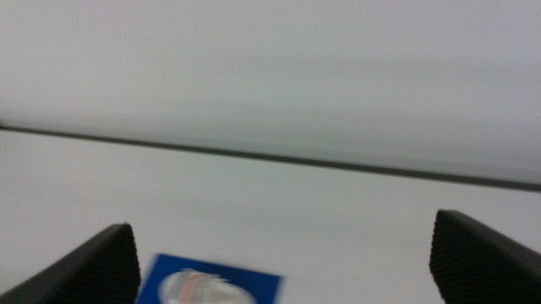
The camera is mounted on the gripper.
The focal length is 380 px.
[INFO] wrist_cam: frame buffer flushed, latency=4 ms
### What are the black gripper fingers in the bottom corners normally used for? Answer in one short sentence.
They are used for gripping and picking up objects.

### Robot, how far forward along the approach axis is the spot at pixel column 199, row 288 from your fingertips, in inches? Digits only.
12.4

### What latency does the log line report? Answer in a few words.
4 ms

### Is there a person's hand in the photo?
No, there isn't.

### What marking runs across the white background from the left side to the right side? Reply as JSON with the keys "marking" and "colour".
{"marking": "thin line", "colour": "dark grey"}

